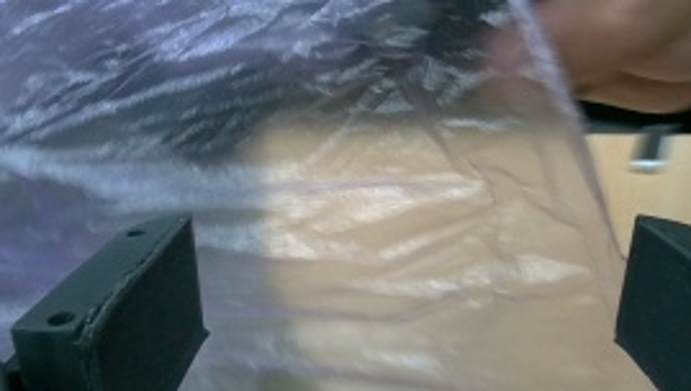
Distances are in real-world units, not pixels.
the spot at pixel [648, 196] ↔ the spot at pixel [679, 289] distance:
38.5 centimeters
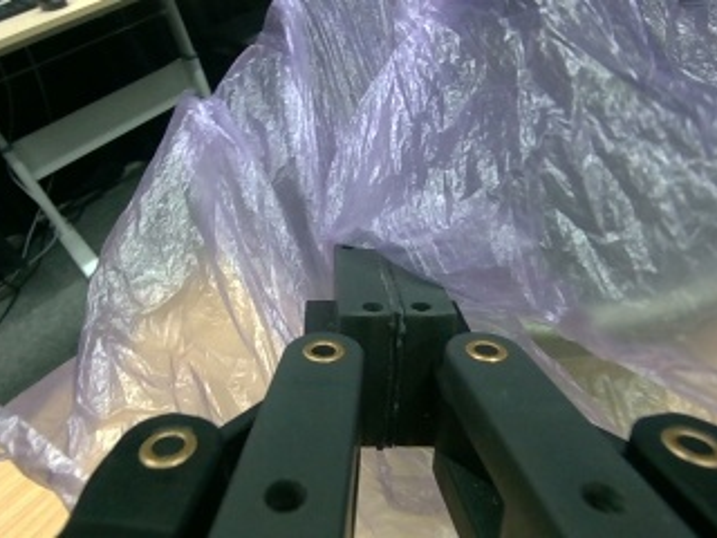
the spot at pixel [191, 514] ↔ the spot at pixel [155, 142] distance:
230.7 centimeters
